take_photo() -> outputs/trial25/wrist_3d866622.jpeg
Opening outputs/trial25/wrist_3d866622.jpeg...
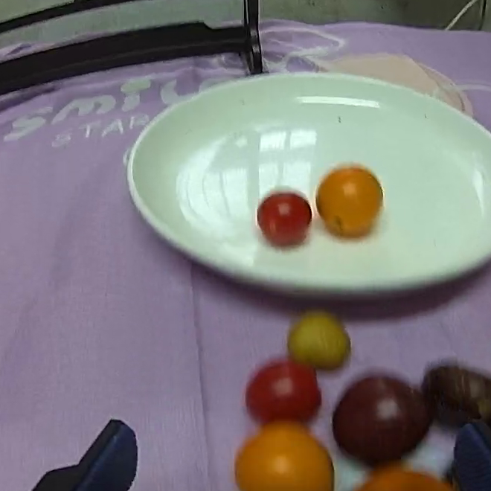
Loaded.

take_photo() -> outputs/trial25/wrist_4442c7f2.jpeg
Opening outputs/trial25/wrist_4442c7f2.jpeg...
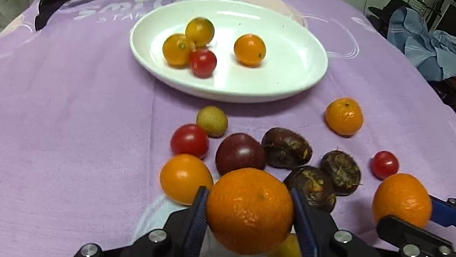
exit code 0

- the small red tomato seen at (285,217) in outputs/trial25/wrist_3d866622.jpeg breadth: 1.2 inches
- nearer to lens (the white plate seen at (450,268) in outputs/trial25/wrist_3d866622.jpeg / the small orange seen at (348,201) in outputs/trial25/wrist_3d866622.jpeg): the white plate
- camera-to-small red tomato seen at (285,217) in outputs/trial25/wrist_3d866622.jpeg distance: 9.3 inches
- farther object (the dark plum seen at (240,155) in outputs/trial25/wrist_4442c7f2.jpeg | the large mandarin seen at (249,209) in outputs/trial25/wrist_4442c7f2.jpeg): the dark plum
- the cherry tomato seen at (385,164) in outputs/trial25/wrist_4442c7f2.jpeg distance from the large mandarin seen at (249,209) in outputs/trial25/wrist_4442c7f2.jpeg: 6.8 inches
